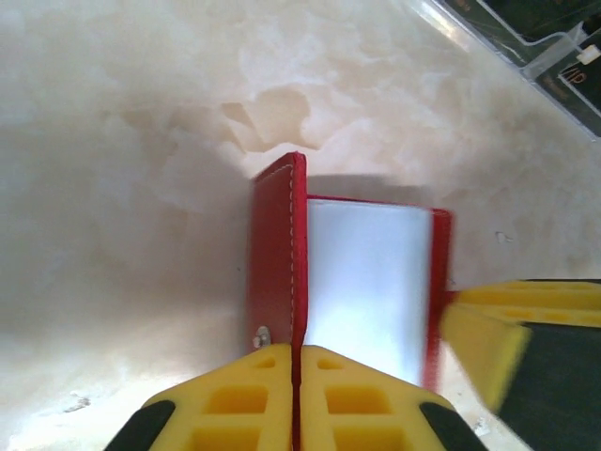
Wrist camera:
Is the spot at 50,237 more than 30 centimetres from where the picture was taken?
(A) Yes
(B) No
(B)
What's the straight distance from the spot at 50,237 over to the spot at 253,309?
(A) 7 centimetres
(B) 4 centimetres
(A)
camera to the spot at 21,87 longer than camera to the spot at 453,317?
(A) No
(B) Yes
(A)
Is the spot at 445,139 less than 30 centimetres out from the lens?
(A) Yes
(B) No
(A)
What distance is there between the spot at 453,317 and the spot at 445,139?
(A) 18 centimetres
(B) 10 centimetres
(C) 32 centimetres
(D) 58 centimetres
(B)
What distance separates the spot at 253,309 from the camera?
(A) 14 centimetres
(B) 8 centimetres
(A)
